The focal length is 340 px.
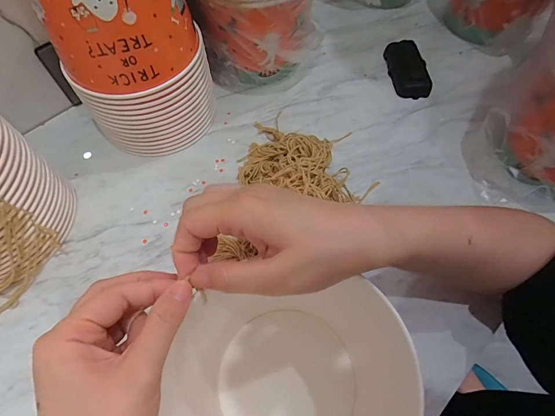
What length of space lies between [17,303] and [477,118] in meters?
0.619

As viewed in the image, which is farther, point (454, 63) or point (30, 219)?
point (454, 63)

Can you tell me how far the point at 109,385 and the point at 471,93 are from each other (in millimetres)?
569

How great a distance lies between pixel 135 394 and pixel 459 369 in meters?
0.306

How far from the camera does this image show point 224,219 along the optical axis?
204mm

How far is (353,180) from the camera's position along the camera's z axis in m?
0.435

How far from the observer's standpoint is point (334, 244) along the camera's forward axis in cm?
20.0

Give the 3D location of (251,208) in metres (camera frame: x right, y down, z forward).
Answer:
(-0.015, 0.001, 0.199)

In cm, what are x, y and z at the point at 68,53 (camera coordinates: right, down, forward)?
(-20.9, -15.5, 33.9)

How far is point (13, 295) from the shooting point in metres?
0.372

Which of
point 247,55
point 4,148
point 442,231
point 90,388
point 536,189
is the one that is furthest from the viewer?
point 247,55

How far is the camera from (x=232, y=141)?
1.557 feet

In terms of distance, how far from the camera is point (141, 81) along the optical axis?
0.362 metres

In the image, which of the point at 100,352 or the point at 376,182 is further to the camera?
the point at 376,182

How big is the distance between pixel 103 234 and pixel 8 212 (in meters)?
0.101

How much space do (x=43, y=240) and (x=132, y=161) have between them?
0.146 m

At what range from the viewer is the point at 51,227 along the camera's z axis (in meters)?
0.378

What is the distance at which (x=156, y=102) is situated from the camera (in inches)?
15.29

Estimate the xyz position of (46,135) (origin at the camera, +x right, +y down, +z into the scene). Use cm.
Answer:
(-32.6, -10.2, 47.9)

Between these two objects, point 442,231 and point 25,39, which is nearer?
point 442,231

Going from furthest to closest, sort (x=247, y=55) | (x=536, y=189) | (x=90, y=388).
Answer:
(x=247, y=55) → (x=536, y=189) → (x=90, y=388)

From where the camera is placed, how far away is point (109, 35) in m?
0.318

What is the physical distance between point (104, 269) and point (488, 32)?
0.643 metres
